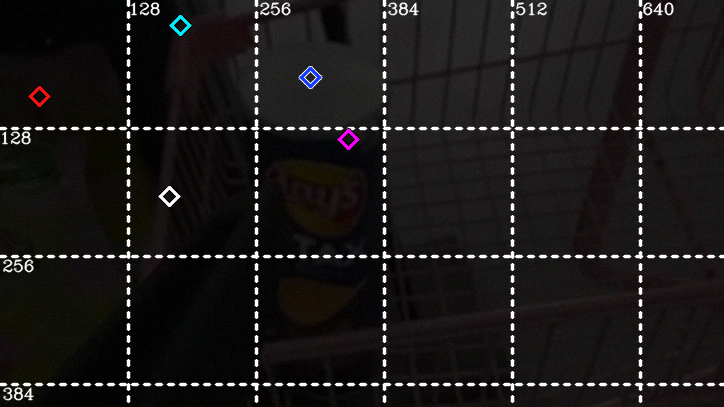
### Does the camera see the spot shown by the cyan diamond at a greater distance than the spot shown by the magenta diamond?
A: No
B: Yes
B: Yes

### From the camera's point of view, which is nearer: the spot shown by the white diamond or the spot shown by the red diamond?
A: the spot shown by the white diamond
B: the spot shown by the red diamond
A: the spot shown by the white diamond

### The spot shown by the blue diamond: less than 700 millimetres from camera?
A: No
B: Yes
B: Yes

